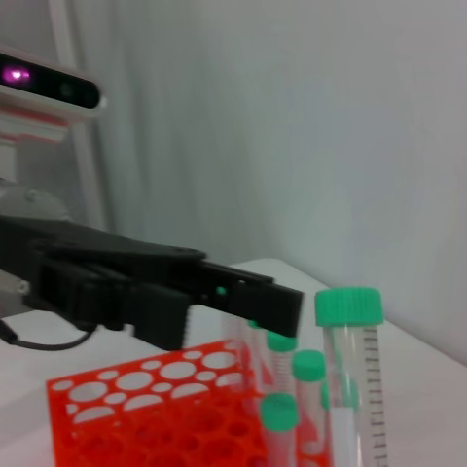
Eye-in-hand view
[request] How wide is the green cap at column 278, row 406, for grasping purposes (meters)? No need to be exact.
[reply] Roughly 0.02 m.
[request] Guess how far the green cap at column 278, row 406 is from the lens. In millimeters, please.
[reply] Roughly 309 mm.
